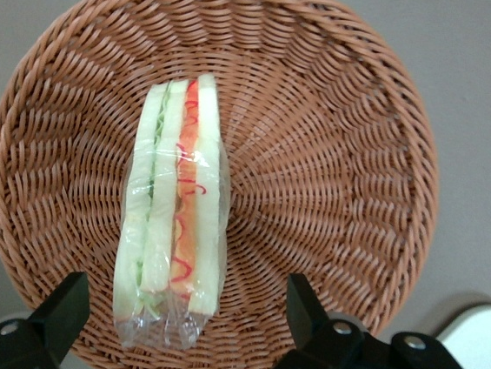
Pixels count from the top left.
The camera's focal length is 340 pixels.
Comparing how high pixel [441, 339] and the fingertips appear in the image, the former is lower.
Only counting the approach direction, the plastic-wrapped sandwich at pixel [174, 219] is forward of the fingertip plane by 0.3 in.
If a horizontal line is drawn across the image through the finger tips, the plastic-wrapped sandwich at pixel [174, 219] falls above it.
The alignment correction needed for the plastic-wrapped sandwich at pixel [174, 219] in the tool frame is 0.3 in to the left and 1.1 in up.
